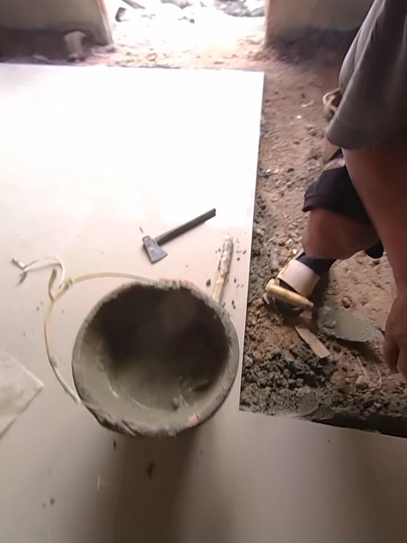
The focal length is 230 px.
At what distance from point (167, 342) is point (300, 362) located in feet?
1.11

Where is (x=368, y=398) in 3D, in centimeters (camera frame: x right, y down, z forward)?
(38.6, 29.4, 50.9)

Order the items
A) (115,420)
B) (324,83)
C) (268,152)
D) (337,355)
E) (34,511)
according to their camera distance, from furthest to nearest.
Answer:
(324,83), (268,152), (337,355), (34,511), (115,420)

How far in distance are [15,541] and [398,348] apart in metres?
0.70

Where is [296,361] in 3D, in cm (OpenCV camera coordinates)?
(24.4, 23.1, 57.2)

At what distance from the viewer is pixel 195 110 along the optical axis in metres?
1.63

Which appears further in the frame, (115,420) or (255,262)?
(255,262)

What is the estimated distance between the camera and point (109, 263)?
0.72m

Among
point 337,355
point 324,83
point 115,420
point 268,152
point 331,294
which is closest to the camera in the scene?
point 115,420

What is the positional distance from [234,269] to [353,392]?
1.400 ft

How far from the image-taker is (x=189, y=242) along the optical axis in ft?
2.46

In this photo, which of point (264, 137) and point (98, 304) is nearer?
point (98, 304)

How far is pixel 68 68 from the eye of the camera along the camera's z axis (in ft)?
5.17

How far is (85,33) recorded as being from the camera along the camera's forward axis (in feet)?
5.56

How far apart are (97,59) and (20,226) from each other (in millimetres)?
1655

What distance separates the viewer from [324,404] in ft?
1.67

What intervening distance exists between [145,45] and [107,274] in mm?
2256

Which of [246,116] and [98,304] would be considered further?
[246,116]

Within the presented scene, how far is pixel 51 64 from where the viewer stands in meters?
1.64

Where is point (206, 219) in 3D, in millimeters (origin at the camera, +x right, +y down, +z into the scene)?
(17, -176, 774)

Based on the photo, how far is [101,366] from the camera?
0.45m

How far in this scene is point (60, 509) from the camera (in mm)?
443

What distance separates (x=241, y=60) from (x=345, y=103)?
6.003 ft
